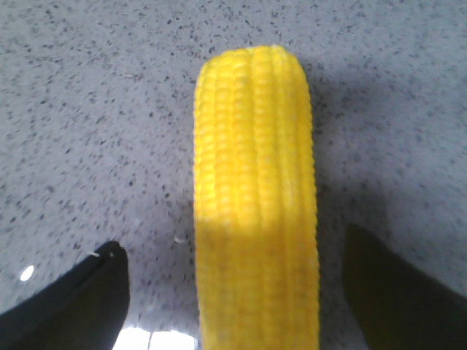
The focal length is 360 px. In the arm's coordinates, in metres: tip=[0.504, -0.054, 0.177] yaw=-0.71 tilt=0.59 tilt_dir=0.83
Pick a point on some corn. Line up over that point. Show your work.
Corn: pixel (256, 197)
Going straight down, the gripper lands at: (239, 264)
Gap right in the picture: about 0.007 m
Gap up in the picture: about 0.023 m
Picture right, in the arm's axes = (cos(yaw), sin(yaw)) = (cos(-0.71), sin(-0.71)) = (0.758, -0.652)
Picture up, in the arm's axes = (-sin(yaw), cos(yaw)) = (0.652, 0.758)
Move = gap right * picture right + gap up * picture up = 0.007 * (0.758, -0.652) + 0.023 * (0.652, 0.758) = (0.020, 0.013) m
Goal = tip + move = (0.504, -0.054) + (0.020, 0.013) = (0.524, -0.041) m
Distance to move = sqrt(0.020^2 + 0.013^2) = 0.024 m
Lined up before moving (within 0.02 m)? 0.024 >= 0.02, so no
